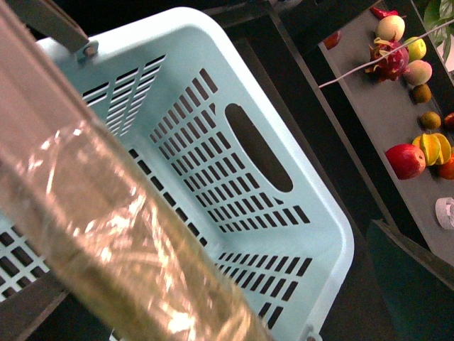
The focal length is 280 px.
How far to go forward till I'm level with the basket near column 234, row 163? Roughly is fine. 20 centimetres
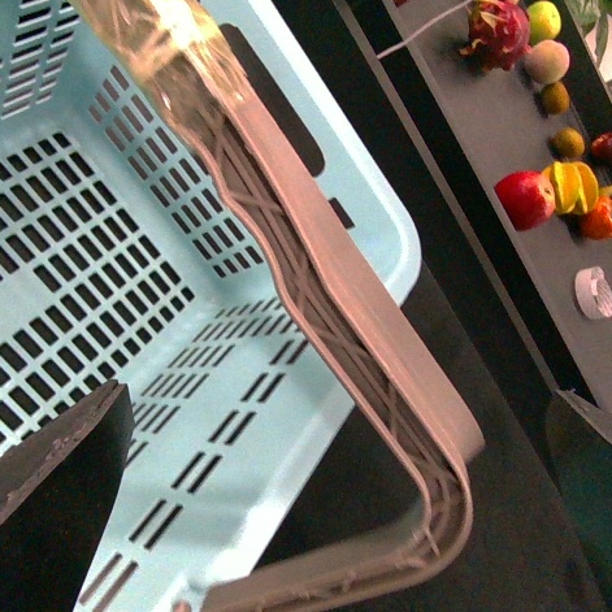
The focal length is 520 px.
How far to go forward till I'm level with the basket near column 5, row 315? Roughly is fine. 22 centimetres
